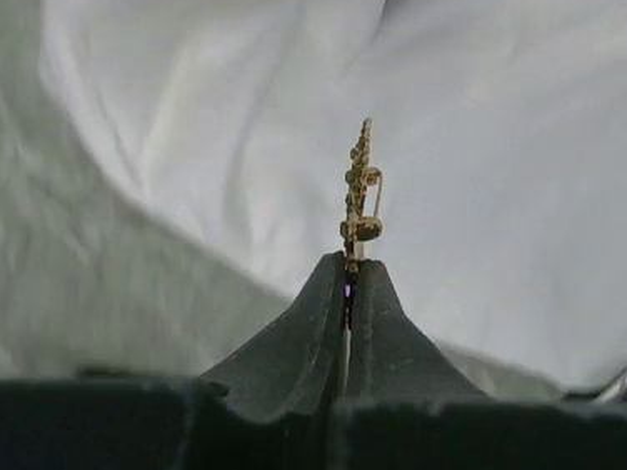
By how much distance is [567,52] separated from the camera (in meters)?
0.23

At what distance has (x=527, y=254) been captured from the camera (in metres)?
0.30

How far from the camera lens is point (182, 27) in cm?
20.5

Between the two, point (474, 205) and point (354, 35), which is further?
point (474, 205)

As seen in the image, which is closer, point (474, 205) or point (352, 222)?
point (352, 222)

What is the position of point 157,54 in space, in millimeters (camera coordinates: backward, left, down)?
(-210, 49, -58)

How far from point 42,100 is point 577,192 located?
0.22 m

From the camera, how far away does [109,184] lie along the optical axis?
27.0 cm

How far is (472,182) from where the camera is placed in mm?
273

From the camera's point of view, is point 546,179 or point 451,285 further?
point 451,285

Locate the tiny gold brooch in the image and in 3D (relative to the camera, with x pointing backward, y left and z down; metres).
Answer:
(362, 192), at (-0.143, -0.011, -0.009)

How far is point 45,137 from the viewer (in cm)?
25.9

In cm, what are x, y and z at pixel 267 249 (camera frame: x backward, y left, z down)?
(-27.9, 1.9, 0.6)

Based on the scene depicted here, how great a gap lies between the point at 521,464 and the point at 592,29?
233mm

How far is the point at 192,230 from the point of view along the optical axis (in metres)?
0.26

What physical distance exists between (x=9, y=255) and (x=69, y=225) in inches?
1.16

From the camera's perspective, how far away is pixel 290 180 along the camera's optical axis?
0.26 metres

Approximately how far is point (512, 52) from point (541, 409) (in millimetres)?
227
